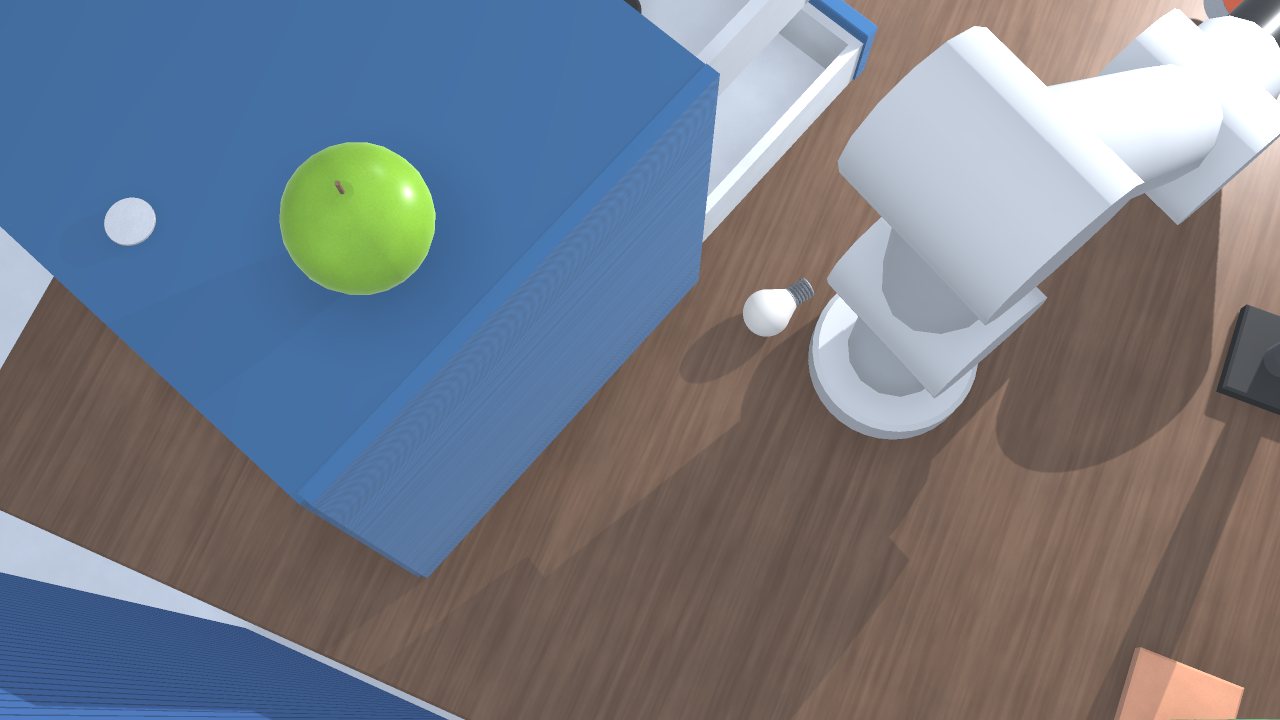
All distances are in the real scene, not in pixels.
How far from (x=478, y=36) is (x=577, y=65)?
0.055 metres

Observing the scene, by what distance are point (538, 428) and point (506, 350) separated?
201mm

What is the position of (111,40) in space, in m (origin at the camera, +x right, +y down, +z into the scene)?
(-0.281, -0.170, 0.693)

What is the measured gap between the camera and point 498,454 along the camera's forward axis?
2.837 ft

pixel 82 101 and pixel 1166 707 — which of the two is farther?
pixel 1166 707

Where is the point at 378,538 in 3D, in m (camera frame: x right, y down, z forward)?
(-0.153, 0.105, 0.765)

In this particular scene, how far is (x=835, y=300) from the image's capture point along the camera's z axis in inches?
38.00

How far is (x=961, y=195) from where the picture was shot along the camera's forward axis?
1.840ft

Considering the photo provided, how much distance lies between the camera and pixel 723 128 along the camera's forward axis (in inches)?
40.44

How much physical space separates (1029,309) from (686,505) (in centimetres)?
30.2

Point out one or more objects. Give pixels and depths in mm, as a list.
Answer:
- coin (130, 221): 664 mm

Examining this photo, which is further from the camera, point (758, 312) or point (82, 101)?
point (758, 312)

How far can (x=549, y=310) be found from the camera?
729mm

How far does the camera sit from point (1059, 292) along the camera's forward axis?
1001 millimetres

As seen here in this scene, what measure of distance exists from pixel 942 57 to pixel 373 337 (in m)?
0.301

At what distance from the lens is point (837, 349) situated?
3.132 feet

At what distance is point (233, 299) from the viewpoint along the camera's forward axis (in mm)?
654

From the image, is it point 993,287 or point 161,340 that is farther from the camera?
point 161,340
